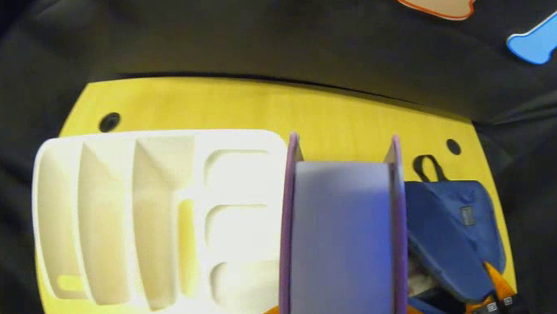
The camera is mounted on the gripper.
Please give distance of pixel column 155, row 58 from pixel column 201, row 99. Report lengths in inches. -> 6.4 inches
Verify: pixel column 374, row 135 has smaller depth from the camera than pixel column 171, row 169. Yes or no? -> no
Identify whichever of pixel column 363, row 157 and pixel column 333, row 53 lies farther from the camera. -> pixel column 363, row 157
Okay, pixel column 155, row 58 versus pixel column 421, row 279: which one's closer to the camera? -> pixel column 421, row 279
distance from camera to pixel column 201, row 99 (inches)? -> 22.9 inches
